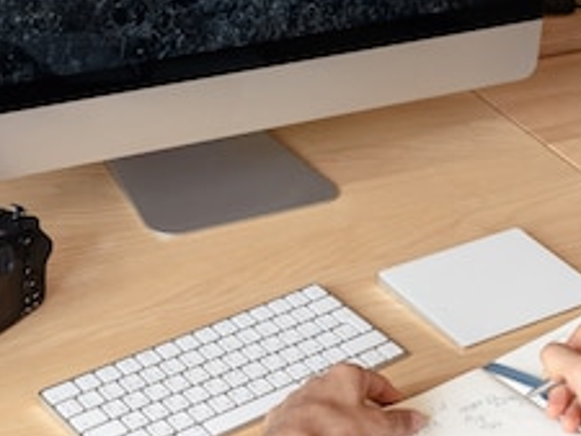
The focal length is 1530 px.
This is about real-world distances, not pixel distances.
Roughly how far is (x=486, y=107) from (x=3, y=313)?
620 mm

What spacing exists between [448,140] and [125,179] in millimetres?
336

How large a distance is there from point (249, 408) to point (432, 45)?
1.51ft

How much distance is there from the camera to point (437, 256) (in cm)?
131

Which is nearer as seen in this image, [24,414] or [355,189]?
[24,414]

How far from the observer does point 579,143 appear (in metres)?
1.54

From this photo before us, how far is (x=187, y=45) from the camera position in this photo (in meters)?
1.28

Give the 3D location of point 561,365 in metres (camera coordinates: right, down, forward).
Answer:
(0.20, 0.11, 1.13)

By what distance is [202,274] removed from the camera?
128 centimetres

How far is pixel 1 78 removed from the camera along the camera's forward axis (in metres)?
1.20

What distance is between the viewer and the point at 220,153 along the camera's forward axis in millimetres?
1442

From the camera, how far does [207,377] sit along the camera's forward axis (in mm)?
1140

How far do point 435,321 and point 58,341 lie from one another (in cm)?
30

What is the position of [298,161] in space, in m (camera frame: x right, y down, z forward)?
(0.01, -0.05, 1.45)

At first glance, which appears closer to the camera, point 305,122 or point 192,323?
point 192,323

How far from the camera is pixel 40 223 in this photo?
1322 millimetres

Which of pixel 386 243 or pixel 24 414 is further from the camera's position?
pixel 386 243

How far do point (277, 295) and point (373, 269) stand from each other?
10cm

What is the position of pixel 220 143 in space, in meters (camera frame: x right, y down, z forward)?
(-0.07, -0.07, 1.46)

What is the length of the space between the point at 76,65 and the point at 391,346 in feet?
1.11

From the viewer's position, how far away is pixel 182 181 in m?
1.39
